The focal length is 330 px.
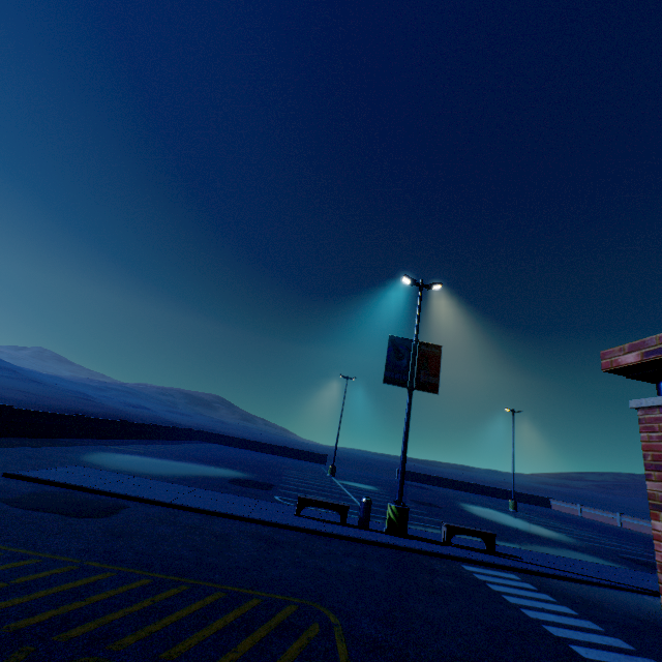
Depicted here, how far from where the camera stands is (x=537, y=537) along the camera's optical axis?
17953 millimetres

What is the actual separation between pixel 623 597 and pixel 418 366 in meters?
8.78

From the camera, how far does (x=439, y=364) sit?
13555mm

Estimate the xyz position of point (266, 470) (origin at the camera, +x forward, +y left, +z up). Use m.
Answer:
(25.61, 5.00, -10.76)

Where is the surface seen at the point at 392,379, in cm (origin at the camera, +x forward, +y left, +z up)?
(1317, -245, -191)

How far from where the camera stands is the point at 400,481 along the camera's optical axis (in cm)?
1191

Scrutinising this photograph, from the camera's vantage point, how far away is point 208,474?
693 inches

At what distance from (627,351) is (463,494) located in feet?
151

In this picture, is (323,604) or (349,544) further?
(349,544)

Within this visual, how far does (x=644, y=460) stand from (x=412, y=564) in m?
6.74

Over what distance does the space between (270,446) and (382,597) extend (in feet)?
154

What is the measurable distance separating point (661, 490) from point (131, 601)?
6.82 meters

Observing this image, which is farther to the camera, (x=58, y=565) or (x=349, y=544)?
(x=349, y=544)

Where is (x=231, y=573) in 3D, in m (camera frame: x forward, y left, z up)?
(6.02, 1.82, -4.41)

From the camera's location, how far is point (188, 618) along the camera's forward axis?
441 centimetres

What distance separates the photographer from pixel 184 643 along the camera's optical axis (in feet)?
12.7

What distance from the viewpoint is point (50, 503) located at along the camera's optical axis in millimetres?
7957

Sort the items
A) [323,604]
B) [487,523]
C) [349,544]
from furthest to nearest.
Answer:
[487,523] > [349,544] > [323,604]

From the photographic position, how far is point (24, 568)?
4840 millimetres

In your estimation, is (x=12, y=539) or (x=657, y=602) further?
(x=657, y=602)

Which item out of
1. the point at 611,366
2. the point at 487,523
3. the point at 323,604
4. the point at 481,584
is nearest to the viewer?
the point at 611,366

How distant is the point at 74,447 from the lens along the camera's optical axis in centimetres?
1794

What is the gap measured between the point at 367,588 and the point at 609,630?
16.8 ft
